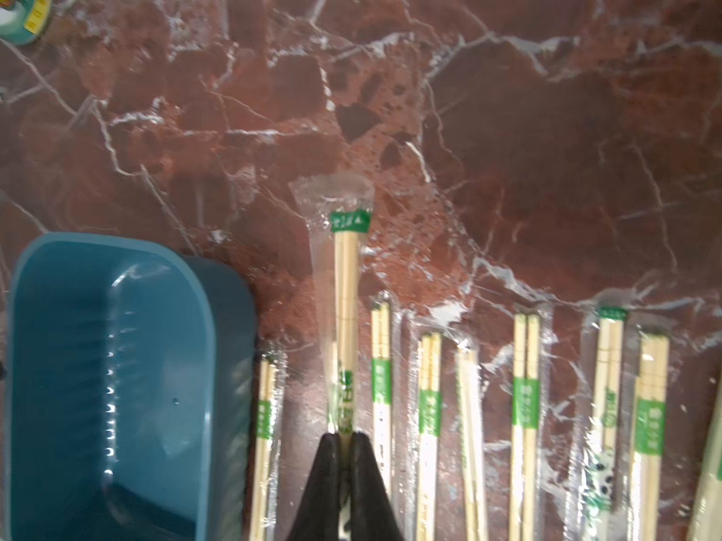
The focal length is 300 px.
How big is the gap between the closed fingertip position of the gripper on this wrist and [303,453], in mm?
146

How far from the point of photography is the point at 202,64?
0.744 ft

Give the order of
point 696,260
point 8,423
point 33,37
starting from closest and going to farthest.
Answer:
point 696,260
point 8,423
point 33,37

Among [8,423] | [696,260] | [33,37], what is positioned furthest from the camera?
[33,37]

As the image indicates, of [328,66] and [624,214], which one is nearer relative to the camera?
[624,214]

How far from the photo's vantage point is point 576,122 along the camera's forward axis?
17.7 cm

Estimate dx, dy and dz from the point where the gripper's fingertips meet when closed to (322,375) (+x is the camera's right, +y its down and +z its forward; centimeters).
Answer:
(-2.3, 1.8, 11.7)

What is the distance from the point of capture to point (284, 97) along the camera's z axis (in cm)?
21.4

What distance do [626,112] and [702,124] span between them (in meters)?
0.034

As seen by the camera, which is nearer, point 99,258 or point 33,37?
point 99,258

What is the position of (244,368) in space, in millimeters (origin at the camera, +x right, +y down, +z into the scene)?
(-76, 59, 193)

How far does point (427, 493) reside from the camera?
0.198 meters

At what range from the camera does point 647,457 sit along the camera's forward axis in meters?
0.170

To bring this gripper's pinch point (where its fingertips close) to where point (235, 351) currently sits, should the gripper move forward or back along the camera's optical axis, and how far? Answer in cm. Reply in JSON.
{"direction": "forward", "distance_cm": 8.3}

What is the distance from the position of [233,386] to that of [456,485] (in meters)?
0.152

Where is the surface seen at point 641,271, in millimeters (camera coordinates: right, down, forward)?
(150, 1, 173)

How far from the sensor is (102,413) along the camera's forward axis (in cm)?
25.0

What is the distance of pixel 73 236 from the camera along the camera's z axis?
6.88 inches

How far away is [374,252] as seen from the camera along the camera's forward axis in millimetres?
203

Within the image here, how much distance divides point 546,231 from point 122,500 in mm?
385

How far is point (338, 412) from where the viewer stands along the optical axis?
9.5cm

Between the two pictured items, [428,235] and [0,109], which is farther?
[0,109]

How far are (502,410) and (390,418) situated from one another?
6.9cm

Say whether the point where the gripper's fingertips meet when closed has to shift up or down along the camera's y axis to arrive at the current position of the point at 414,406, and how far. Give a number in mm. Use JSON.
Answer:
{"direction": "down", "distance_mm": 31}

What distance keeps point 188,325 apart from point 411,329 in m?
0.172

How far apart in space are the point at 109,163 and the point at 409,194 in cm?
25.7

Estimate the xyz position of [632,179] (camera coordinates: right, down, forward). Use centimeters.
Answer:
(14.5, -4.5, 17.2)
